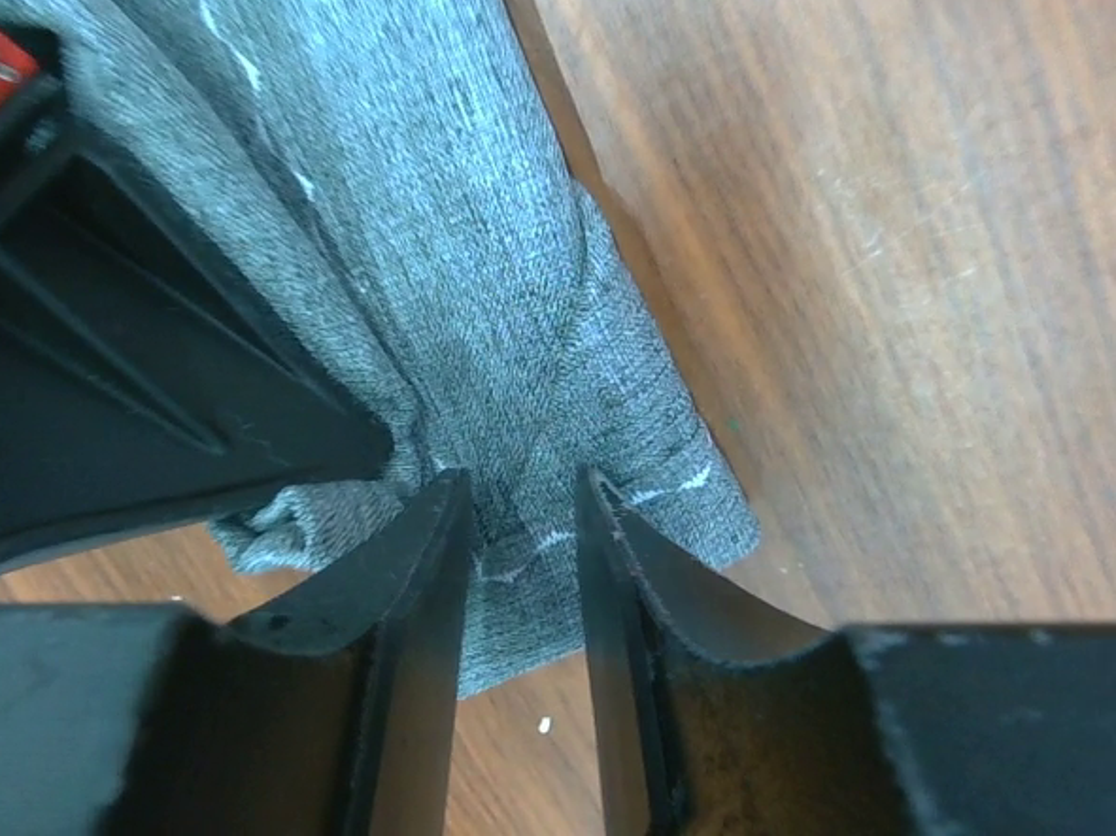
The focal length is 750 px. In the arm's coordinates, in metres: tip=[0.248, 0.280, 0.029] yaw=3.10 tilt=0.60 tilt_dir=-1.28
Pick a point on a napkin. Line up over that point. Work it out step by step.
Napkin: pixel (474, 291)
Spot straight below the gripper: (525, 474)
Error right in the image ≈ -0.010 m
Error up in the image ≈ 0.038 m
Image right, in the arm's axes = (cos(yaw), sin(yaw)) = (cos(3.10), sin(3.10)) = (-0.999, 0.042)
Image up, in the arm's axes = (-sin(yaw), cos(yaw)) = (-0.042, -0.999)
Move = error right × image right + error up × image up = -0.010 × (-0.999, 0.042) + 0.038 × (-0.042, -0.999) = (0.008, -0.038) m
Goal = tip + move = (0.248, 0.280) + (0.008, -0.038) = (0.256, 0.242) m
Length of the move = √(0.008² + (-0.038)²) = 0.039 m
Lined up already (within 0.02 m)? 0.039 ≥ 0.02, so no
